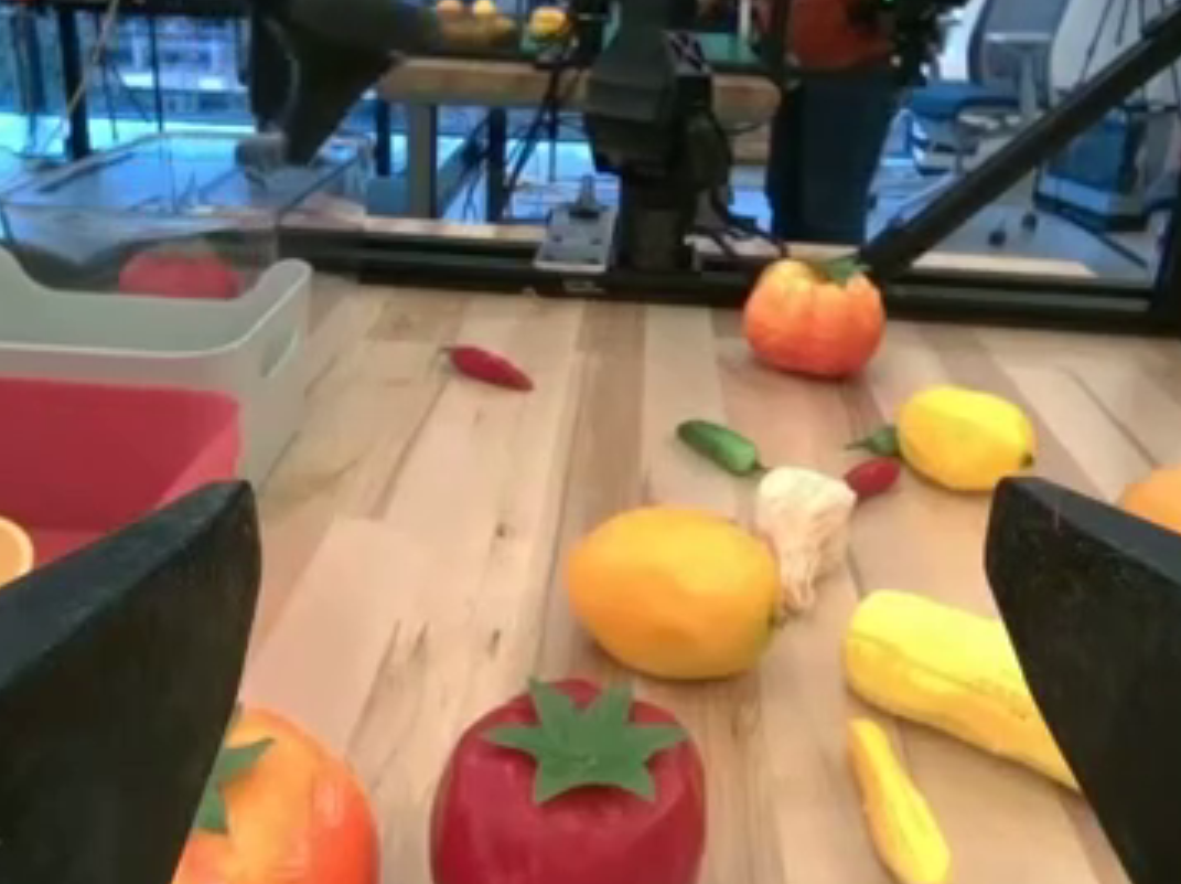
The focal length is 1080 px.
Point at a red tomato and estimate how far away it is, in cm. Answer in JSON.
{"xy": [577, 865], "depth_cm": 23.0}
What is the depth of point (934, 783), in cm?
32.8
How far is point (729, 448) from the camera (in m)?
0.52
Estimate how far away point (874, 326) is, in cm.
61.5
